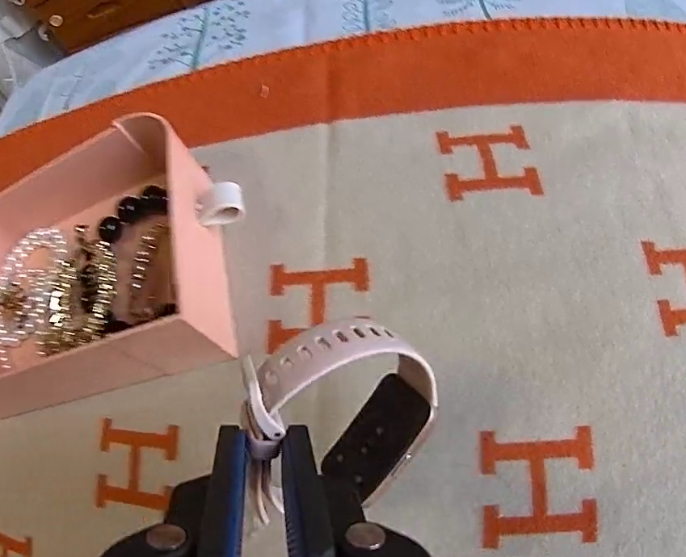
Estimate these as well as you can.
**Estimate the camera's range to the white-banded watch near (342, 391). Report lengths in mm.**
198 mm

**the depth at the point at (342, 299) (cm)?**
21.6 cm

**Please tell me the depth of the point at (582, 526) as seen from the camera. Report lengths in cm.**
15.2 cm

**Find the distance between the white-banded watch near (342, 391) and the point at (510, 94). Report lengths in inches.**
7.1 in

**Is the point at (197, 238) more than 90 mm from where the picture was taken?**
yes

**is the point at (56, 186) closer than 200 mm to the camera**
no

